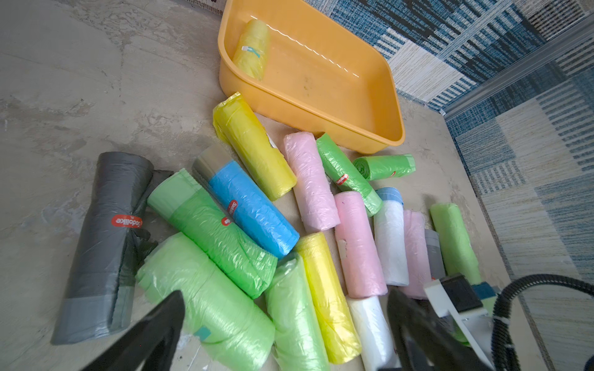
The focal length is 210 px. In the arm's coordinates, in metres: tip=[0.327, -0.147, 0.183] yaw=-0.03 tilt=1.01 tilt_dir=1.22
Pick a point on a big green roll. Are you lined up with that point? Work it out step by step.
Big green roll: at (300, 349)
Going straight down, the gripper lands at: (228, 295)
Error right in the image ≈ 0.075 m
Error up in the image ≈ -0.045 m
Image right, in the arm's axes = (cos(yaw), sin(yaw)) = (cos(-0.03), sin(-0.03)) = (1.000, -0.030)
Image up, in the arm's axes = (-sin(yaw), cos(yaw)) = (0.030, 1.000)
Move = error right * image right + error up * image up = 0.075 * (1.000, -0.030) + (-0.045) * (0.030, 1.000) = (0.074, -0.047) m
Goal = tip + move = (0.327, -0.147) + (0.074, -0.047) = (0.401, -0.194) m
Distance to move = sqrt(0.074^2 + (-0.047)^2) = 0.088 m
Lined up (within 0.02 m)? 0.088 >= 0.02, so no
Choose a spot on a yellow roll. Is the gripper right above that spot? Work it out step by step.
Yellow roll: at (238, 126)
Going straight down, the gripper lands at: (228, 295)
Error right in the image ≈ -0.010 m (measured in the arm's xy plane; from this camera angle, the point appears right of the landing spot)
Error up in the image ≈ 0.177 m
Image right, in the arm's axes = (cos(yaw), sin(yaw)) = (cos(-0.03), sin(-0.03)) = (1.000, -0.030)
Image up, in the arm's axes = (-sin(yaw), cos(yaw)) = (0.030, 1.000)
Move = error right * image right + error up * image up = -0.010 * (1.000, -0.030) + 0.177 * (0.030, 1.000) = (-0.005, 0.177) m
Goal = tip + move = (0.327, -0.147) + (-0.005, 0.177) = (0.322, 0.030) m
Distance to move = sqrt((-0.005)^2 + 0.177^2) = 0.177 m
Lined up (within 0.02 m)? 0.177 >= 0.02, so no
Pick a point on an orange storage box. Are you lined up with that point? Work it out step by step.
Orange storage box: at (326, 89)
Going straight down, the gripper lands at: (228, 295)
Error right in the image ≈ 0.164 m
Error up in the image ≈ 0.357 m
Image right, in the arm's axes = (cos(yaw), sin(yaw)) = (cos(-0.03), sin(-0.03)) = (1.000, -0.030)
Image up, in the arm's axes = (-sin(yaw), cos(yaw)) = (0.030, 1.000)
Move = error right * image right + error up * image up = 0.164 * (1.000, -0.030) + 0.357 * (0.030, 1.000) = (0.175, 0.352) m
Goal = tip + move = (0.327, -0.147) + (0.175, 0.352) = (0.502, 0.205) m
Distance to move = sqrt(0.175^2 + 0.352^2) = 0.393 m
Lined up (within 0.02 m)? 0.393 >= 0.02, so no
